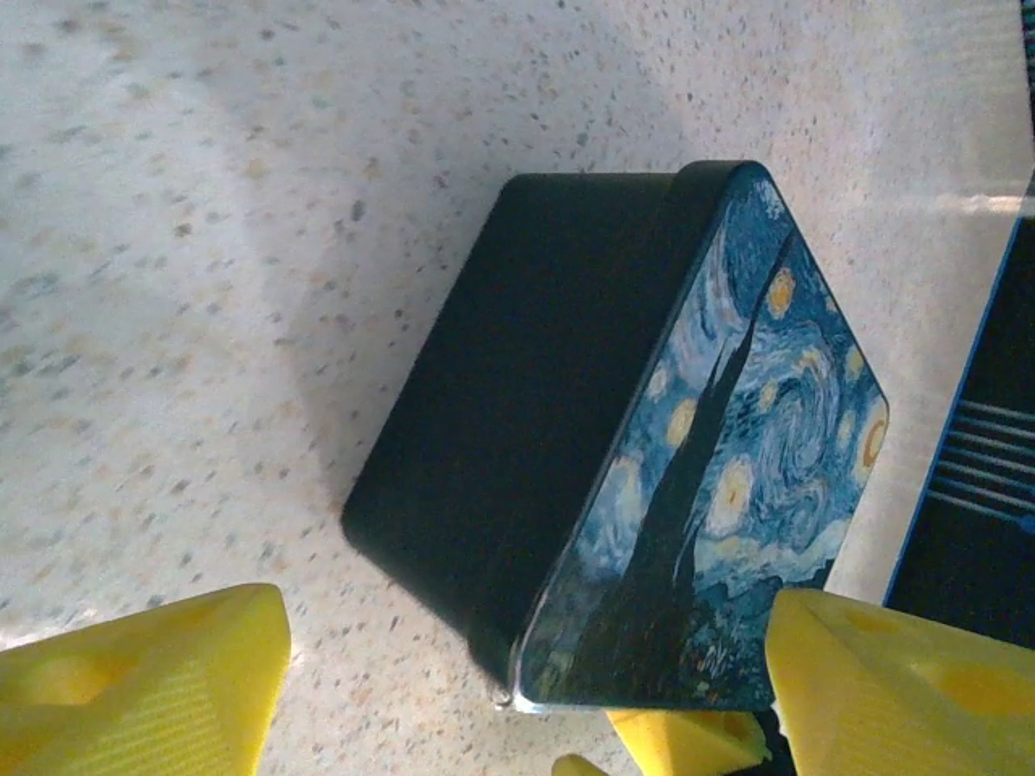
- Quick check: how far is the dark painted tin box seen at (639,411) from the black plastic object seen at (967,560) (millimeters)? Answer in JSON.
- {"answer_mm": 742}
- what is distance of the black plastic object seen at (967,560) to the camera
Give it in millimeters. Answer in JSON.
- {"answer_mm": 678}
